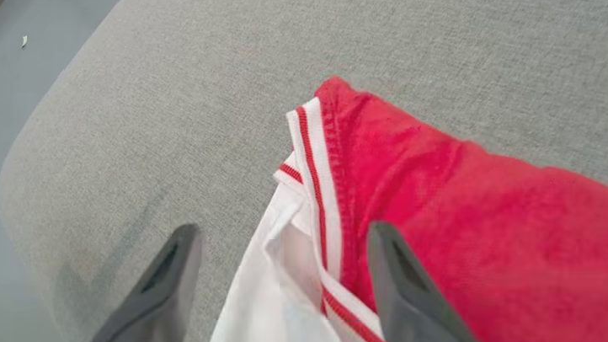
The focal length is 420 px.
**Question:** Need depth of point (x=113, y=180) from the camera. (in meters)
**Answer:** That's 0.292 m.

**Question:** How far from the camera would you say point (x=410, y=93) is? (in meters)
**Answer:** About 0.207 m.

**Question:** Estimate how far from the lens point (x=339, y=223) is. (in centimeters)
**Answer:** Its depth is about 15.0 cm.

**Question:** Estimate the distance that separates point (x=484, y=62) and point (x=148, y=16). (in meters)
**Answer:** The distance is about 0.325 m.

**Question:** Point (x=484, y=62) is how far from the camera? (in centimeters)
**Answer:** The depth is 19.8 cm.

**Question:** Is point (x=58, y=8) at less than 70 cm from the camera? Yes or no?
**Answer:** No.

